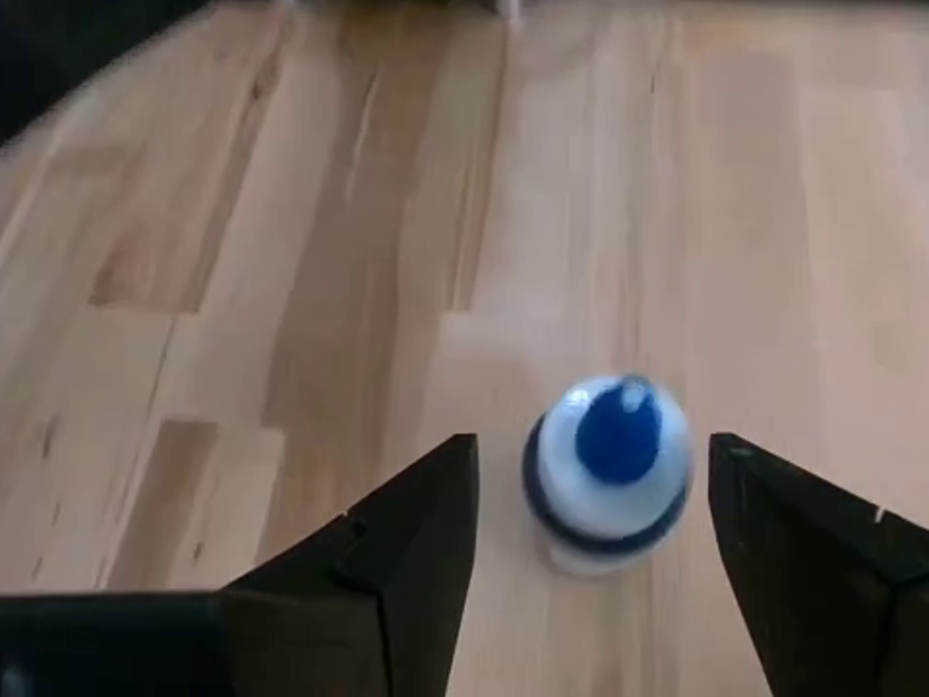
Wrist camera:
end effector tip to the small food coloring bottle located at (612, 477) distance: 0.2 in
